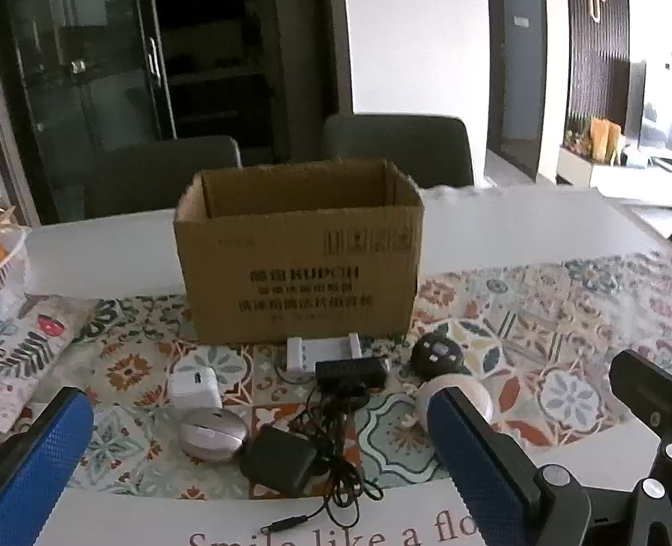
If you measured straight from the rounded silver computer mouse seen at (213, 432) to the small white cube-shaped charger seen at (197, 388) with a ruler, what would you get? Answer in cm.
About 4.3 cm

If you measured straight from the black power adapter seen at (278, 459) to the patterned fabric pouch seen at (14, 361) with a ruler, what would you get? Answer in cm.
About 29.4 cm

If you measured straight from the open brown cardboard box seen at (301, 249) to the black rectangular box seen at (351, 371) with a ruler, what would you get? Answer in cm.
About 11.9 cm

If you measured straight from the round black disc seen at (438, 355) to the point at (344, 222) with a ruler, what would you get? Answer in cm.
About 15.6 cm

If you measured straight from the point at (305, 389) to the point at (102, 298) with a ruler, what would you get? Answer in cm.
About 32.7 cm

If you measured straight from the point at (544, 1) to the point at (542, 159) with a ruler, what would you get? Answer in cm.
About 122.3 cm

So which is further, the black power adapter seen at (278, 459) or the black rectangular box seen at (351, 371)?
The black rectangular box

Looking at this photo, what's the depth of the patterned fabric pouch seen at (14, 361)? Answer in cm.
About 31.6 cm

